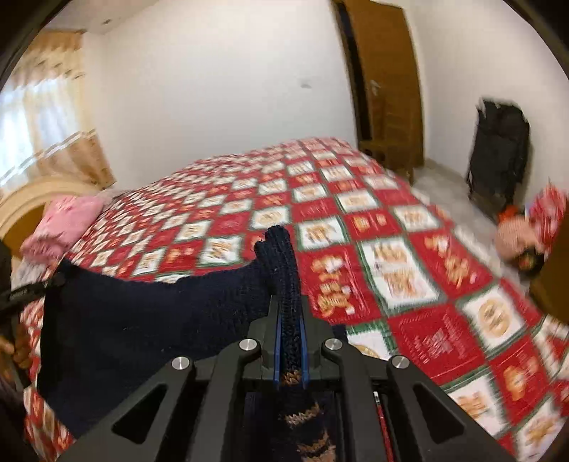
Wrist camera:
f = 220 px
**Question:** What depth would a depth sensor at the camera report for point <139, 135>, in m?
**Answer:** It's about 1.59 m away.

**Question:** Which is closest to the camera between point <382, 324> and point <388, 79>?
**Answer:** That's point <382, 324>.

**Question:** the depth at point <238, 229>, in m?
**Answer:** It's about 0.45 m away.

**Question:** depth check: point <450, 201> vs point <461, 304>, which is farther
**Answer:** Point <450, 201> is further.

